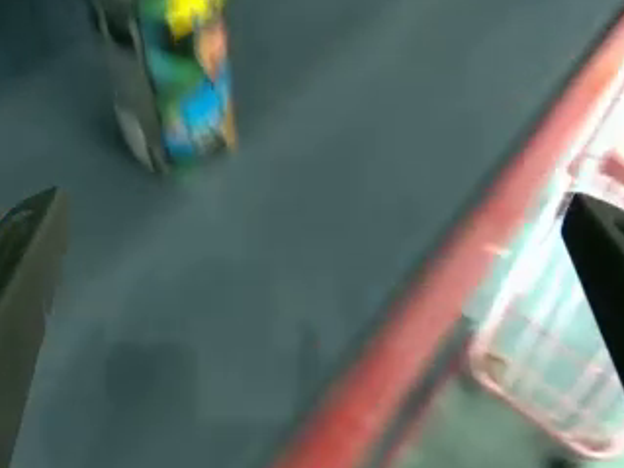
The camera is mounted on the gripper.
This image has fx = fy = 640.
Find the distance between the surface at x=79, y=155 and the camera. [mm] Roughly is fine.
391 mm.
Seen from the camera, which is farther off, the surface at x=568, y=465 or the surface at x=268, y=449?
The surface at x=568, y=465.
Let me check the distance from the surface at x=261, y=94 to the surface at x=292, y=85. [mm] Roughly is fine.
22 mm.
